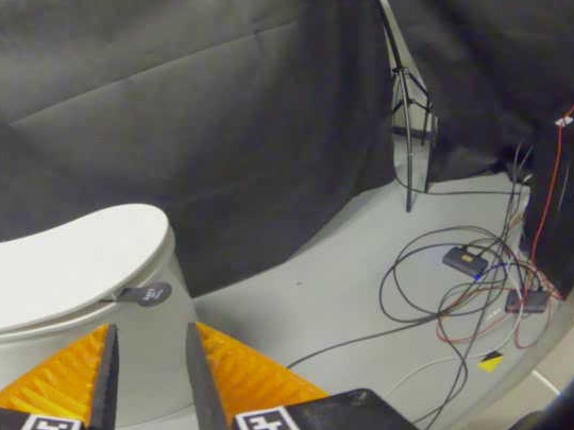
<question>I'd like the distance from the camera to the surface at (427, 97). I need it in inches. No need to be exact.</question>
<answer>roughly 40 inches</answer>
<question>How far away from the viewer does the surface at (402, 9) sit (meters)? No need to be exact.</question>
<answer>roughly 0.82 meters</answer>
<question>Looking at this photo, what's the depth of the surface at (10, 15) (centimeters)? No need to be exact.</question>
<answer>roughly 48 centimeters</answer>
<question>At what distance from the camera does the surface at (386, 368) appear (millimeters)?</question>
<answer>roughly 606 millimeters</answer>
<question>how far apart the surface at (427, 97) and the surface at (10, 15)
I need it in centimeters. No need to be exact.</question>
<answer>roughly 126 centimeters</answer>
